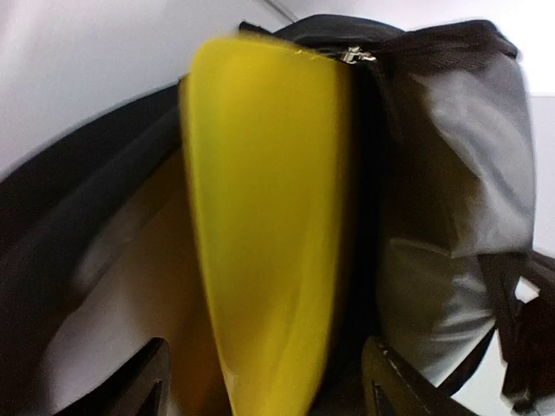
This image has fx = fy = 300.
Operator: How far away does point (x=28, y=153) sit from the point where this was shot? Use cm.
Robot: 10.5 cm
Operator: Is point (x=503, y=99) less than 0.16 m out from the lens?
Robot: yes
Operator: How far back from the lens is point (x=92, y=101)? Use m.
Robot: 0.131 m
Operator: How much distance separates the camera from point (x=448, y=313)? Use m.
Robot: 0.146 m
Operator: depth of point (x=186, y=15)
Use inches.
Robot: 6.9 in
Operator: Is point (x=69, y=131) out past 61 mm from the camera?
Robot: yes
